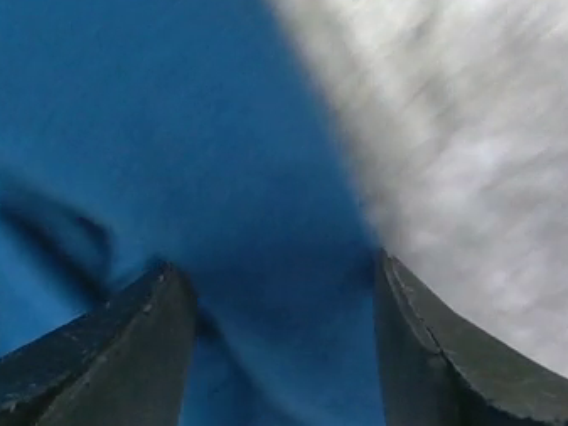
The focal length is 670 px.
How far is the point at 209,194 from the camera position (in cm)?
15.8

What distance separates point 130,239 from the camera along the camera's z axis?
168 mm

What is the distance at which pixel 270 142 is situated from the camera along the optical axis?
0.15m

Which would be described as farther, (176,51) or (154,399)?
(176,51)

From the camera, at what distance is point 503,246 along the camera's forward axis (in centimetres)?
16.9

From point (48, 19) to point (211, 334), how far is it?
0.09 metres

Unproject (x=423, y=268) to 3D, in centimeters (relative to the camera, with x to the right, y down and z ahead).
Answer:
(3.7, 1.5, 17.7)

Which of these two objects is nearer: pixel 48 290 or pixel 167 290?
pixel 167 290

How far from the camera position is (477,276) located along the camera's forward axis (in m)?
0.18

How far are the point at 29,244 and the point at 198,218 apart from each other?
50mm

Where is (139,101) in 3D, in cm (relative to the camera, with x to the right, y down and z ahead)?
(-3.3, -2.6, 15.2)

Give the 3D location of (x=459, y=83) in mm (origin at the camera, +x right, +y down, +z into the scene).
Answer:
(39, -29, 147)

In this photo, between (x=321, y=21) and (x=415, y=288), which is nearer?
(x=415, y=288)

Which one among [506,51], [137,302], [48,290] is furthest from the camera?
[48,290]

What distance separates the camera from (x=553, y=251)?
0.548ft

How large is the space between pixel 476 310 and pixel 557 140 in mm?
55

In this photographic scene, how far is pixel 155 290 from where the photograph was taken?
0.12 meters

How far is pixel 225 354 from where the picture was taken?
184 mm

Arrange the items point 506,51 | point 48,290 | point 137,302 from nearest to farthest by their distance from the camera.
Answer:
point 137,302
point 506,51
point 48,290

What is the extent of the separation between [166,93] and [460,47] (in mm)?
66

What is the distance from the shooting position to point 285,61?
0.482 ft

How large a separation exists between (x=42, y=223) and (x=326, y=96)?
0.08 metres
